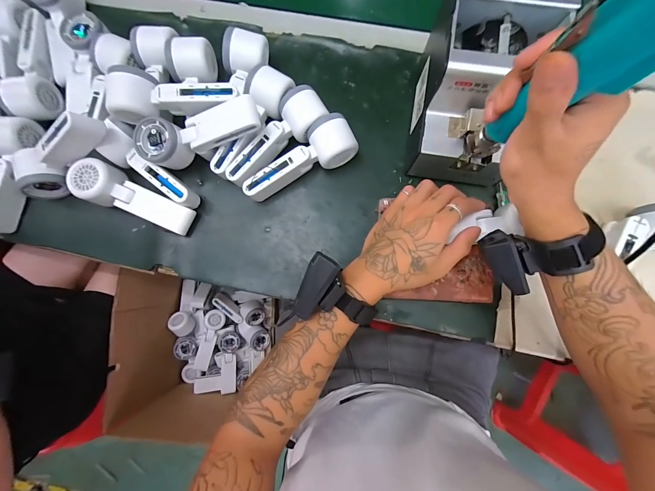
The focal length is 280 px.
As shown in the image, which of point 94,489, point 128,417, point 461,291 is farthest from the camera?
point 94,489

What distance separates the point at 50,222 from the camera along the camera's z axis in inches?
16.90

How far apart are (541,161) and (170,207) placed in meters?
0.428

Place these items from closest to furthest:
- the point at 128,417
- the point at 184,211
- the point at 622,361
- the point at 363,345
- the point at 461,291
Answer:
the point at 622,361 < the point at 461,291 < the point at 184,211 < the point at 363,345 < the point at 128,417

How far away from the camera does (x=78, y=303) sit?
0.679 meters

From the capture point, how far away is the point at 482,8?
0.308 m

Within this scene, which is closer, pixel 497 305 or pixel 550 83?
pixel 550 83

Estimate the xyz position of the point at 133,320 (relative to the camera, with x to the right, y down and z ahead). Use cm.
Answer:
(-44.2, 17.1, 64.6)

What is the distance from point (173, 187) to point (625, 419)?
55.8 centimetres

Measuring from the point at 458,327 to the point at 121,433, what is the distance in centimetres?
72.5

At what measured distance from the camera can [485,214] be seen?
0.343m

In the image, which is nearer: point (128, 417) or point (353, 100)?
point (353, 100)

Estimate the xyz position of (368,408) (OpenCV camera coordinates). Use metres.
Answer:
(0.055, 0.220, 0.383)

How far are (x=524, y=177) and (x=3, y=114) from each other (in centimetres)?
66.5

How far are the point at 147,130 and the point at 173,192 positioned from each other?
0.083 m

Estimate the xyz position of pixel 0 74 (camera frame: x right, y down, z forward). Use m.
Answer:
(-0.477, -0.249, 0.414)

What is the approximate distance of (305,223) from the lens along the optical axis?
41.7 centimetres

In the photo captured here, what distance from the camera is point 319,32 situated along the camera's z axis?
441 millimetres

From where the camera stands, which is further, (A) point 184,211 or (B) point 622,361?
(A) point 184,211

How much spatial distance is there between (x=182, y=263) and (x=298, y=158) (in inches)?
8.81

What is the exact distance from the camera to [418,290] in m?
0.359

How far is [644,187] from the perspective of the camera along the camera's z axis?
40.0 cm

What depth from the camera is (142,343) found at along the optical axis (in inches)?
26.64
